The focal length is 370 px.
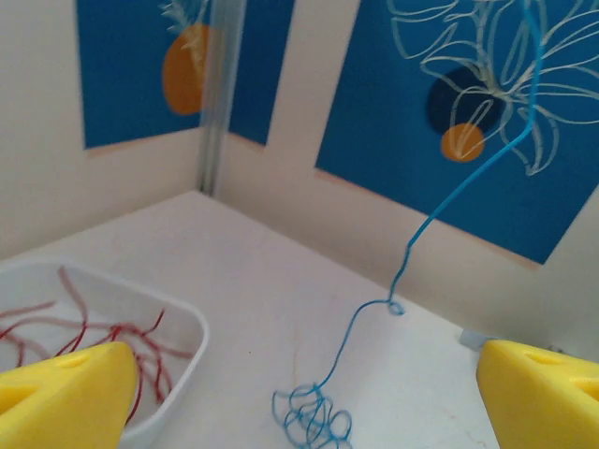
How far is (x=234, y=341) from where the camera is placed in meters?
0.46

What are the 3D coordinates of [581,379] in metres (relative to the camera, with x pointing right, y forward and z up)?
(0.054, 0.070, -0.030)

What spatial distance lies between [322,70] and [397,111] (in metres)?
0.15

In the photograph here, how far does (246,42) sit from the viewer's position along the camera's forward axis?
0.68 m

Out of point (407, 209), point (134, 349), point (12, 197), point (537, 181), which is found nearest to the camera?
point (134, 349)

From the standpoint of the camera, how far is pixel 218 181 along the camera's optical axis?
0.82 m

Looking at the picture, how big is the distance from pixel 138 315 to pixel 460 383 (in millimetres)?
423

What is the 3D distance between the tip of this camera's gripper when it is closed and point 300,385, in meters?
0.37

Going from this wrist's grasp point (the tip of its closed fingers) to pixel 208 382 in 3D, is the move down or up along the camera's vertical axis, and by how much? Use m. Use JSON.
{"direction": "down", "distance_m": 0.141}

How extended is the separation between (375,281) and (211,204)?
36.3 cm

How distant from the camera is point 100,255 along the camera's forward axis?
1.782 ft

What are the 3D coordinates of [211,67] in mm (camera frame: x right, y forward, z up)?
(-170, 697, 297)

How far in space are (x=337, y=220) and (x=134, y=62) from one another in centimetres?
43.5

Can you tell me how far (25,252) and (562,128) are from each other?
2.523 feet

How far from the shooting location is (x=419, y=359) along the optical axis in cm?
51.0

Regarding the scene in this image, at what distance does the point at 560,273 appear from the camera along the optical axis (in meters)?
0.57

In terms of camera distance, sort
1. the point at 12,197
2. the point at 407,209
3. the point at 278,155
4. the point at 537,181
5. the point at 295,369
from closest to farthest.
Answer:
the point at 295,369 < the point at 12,197 < the point at 537,181 < the point at 407,209 < the point at 278,155

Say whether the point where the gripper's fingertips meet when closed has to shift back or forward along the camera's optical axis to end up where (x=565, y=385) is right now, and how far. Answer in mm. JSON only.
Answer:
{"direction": "back", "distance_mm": 27}

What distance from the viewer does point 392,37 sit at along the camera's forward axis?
1.855ft

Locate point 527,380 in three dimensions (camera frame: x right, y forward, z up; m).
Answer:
(0.046, 0.074, -0.032)

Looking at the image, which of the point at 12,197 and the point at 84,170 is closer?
the point at 12,197

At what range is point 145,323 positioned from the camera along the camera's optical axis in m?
0.43

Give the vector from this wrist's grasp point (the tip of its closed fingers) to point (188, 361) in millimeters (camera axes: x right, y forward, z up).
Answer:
(-130, 328, -124)

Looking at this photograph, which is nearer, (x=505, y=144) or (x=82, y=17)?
(x=82, y=17)

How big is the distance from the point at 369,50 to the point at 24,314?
0.60m

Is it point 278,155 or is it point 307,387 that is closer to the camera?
point 307,387

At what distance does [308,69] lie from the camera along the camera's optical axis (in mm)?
645
